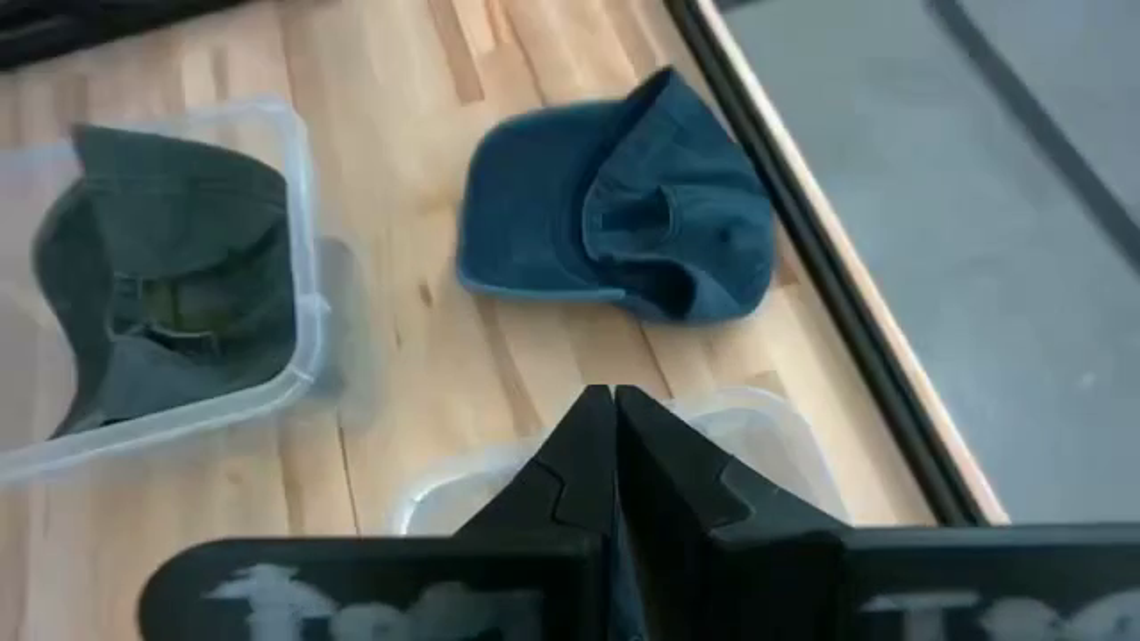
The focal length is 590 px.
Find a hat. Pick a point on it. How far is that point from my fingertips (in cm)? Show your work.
Where the fingertips would meet: pixel (624, 418), depth ≈ 10.9 cm
Hat: pixel (615, 214), depth ≈ 45.3 cm
Forward = object depth - fingertip depth = 45.3 - 10.9 = 34.4 cm
Right of the fingertips ≈ 2.6 cm
Down from the fingertips ≈ -9.9 cm
Straight-line distance = √(forward² + right² + down²) = √(34.4² + 2.6² + (-9.9)²) = 35.9 cm
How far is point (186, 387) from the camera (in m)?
0.33
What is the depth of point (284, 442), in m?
0.41
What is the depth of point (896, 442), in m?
0.40
